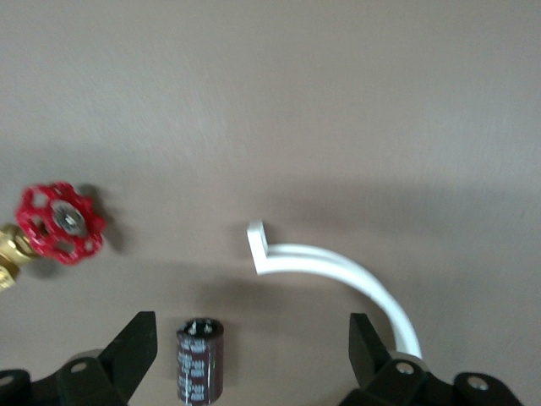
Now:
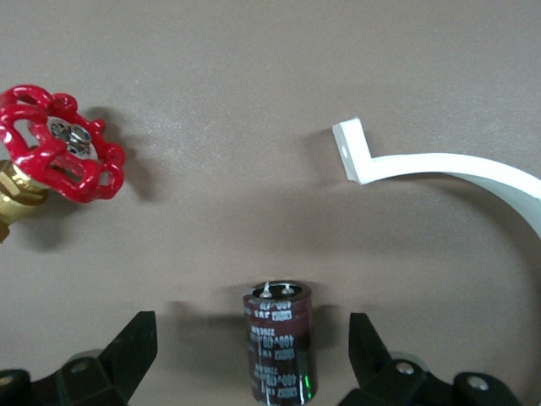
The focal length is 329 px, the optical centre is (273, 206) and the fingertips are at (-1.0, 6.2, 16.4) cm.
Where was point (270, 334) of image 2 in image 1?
[189, 359]
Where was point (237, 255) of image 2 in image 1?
[179, 298]
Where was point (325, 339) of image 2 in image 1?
[233, 361]
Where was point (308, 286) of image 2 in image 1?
[223, 326]
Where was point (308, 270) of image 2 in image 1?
[225, 313]
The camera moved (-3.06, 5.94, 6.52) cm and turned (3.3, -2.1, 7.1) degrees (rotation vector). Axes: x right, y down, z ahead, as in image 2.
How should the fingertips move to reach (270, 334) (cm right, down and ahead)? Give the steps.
Match in image 1: (189, 359)
Lens distortion: small
With the camera's turn undone = (189, 359) rotated by (-3.3, 2.1, -7.1) degrees = (220, 390)
Shift in y = 390 - 334 = 56 px
Pixels from centre = 390 - 206 = 184 px
Depth = (focal length * move down - pixels from centre * move ahead) / shift = (329 * 5.94 - 184 * 6.52) / 56 = (1954.26 - 1199.68) / 56 = 754.58 / 56 = 13.5 cm
Right of the camera = (x - centre x) * depth / focal length = (270 - 273) * 13.5 / 329 = -0.1 cm
Down from the camera = (y - centre y) * depth / focal length = (334 - 206) * 13.5 / 329 = 5.3 cm
Offset = (right, down, depth) - fingertips = (-0.1, 5.3, 13.5) - (-1.0, 6.2, 16.4) = (0.9, -0.9, -2.9) cm
Between the fingers? maybe
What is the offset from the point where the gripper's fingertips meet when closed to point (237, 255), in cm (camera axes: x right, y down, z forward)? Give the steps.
Match in image 1: (179, 298)
Lens distortion: small
With the camera's turn undone = (179, 298) rotated by (-3.3, 2.1, -7.1) degrees = (204, 328)
Shift in y = 328 - 255 = 73 px
Pixels from centre = 328 - 206 = 122 px
Depth = (focal length * move down - pixels from centre * move ahead) / shift = (329 * 5.94 - 122 * 6.52) / 73 = (1954.26 - 795.44) / 73 = 1158.82 / 73 = 15.9 cm
Right of the camera = (x - centre x) * depth / focal length = (237 - 273) * 15.9 / 329 = -1.7 cm
Down from the camera = (y - centre y) * depth / focal length = (255 - 206) * 15.9 / 329 = 2.4 cm
Offset = (right, down, depth) - fingertips = (-1.7, 2.4, 15.9) - (-1.0, 6.2, 16.4) = (-0.7, -3.8, -0.5) cm
Between the fingers? no
